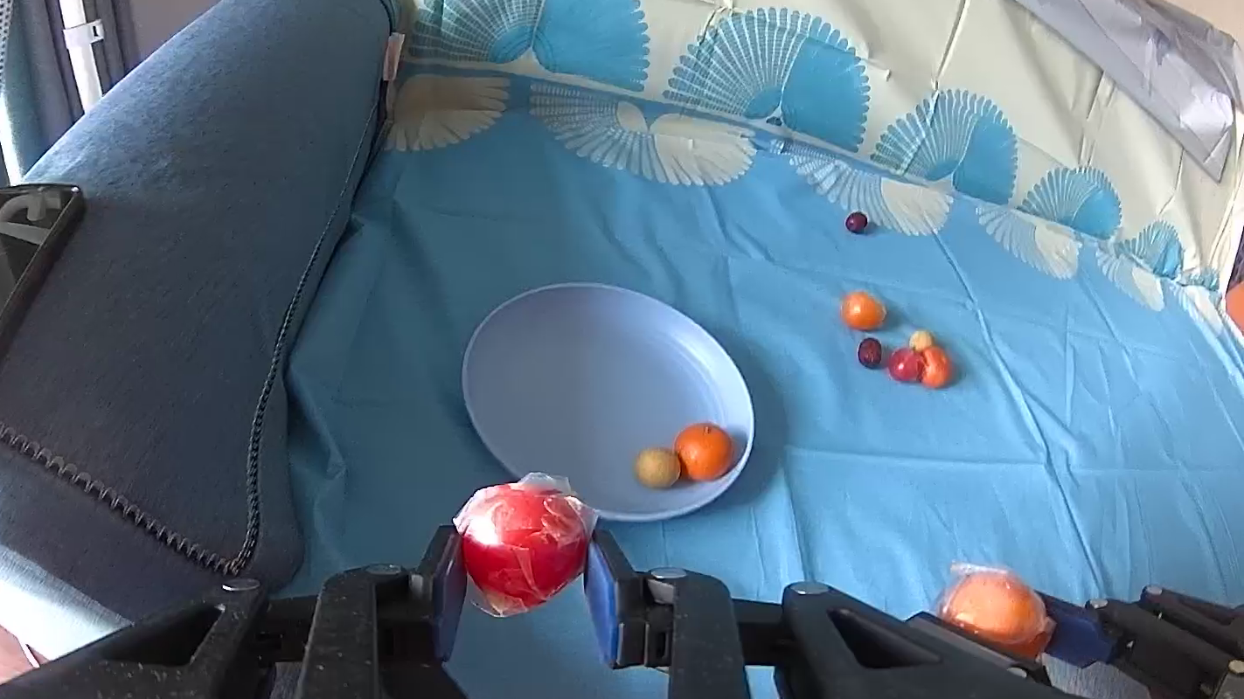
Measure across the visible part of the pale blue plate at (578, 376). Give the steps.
Actual size ≈ 19.8 cm
Opposite edges: (476, 332), (743, 465)
Size in pixels = √((743 − 476)² + (465 − 332)²) = 298 px
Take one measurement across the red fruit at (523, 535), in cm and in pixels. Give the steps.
Actual size ≈ 2.8 cm
Opposite edges: (512, 485), (539, 604)
Size in pixels = √((539 − 512)² + (604 − 485)²) = 122 px
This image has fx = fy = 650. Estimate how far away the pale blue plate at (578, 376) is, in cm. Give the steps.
Distance from the camera = focal length × actual size / size in pixels = 650 × 19.8 / 298 = 43.2 cm
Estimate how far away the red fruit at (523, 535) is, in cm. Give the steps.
Distance from the camera = focal length × actual size / size in pixels = 650 × 2.8 / 122 = 14.9 cm
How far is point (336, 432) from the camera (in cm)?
38.7
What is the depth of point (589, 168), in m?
0.645
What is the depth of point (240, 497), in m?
0.291
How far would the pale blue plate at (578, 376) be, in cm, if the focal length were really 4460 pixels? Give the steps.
Distance from the camera = focal length × actual size / size in pixels = 4460 × 19.8 / 298 = 296.3 cm
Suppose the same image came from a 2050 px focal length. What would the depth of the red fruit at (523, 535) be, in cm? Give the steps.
Distance from the camera = focal length × actual size / size in pixels = 2050 × 2.8 / 122 = 47.0 cm
